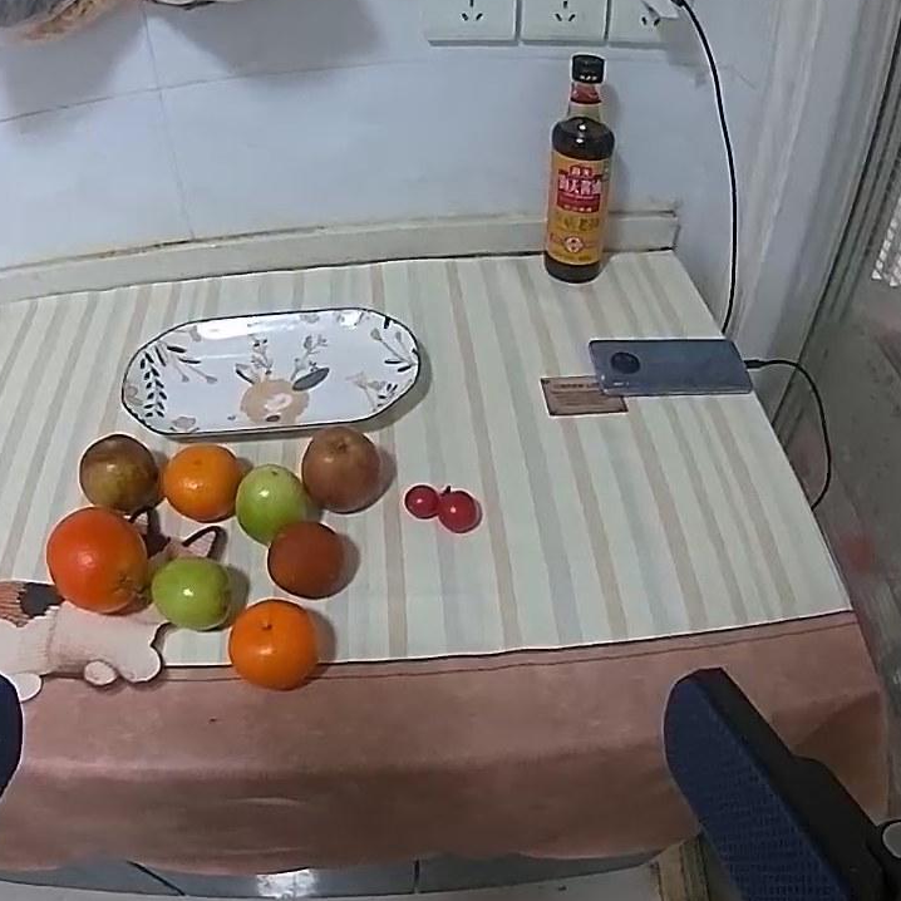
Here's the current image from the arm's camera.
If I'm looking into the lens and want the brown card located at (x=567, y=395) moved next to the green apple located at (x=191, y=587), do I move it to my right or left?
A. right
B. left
A
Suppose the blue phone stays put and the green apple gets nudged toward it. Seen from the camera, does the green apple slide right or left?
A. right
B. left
A
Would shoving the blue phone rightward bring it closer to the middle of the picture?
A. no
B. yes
A
